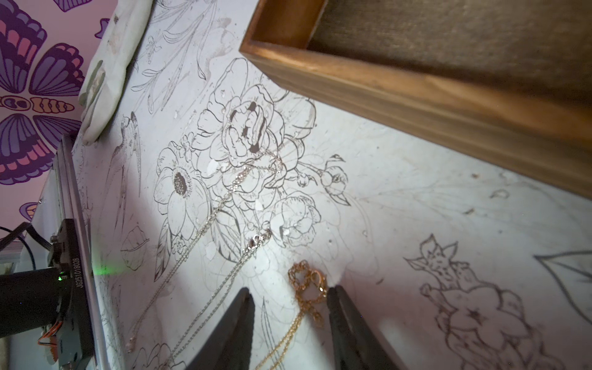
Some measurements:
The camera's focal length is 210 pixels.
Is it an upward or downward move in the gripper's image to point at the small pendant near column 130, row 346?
down
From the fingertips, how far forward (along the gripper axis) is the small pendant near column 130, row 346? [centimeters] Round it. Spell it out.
four centimetres
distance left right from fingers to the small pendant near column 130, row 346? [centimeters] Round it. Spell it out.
fifteen centimetres to the left
